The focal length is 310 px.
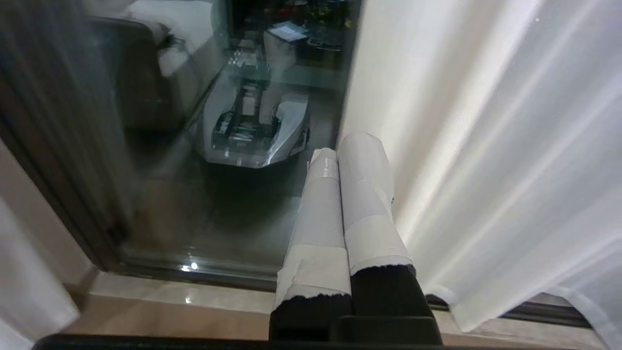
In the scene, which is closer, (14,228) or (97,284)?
(14,228)

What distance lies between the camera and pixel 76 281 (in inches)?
42.58

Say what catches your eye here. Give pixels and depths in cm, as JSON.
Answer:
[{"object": "door sill", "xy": [170, 292], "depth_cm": 116.5}]

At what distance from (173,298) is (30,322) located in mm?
434

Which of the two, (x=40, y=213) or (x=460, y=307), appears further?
(x=460, y=307)

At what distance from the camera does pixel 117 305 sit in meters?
1.12

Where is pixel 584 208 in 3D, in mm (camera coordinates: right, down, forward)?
(662, 71, 746)

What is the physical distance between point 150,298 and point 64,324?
27.8 centimetres

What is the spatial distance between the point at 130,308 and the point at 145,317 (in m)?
0.07

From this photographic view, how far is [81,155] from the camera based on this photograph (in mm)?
811

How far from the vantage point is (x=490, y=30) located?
39.2 centimetres

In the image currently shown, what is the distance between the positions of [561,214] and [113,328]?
1.42 meters

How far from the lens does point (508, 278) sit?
1022 mm

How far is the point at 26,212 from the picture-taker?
2.741 feet

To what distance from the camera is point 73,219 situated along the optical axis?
97.5cm

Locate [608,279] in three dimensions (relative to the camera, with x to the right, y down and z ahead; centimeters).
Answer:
(110.1, 37.4, 114.4)

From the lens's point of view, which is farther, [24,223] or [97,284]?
[97,284]

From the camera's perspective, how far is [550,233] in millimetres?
842
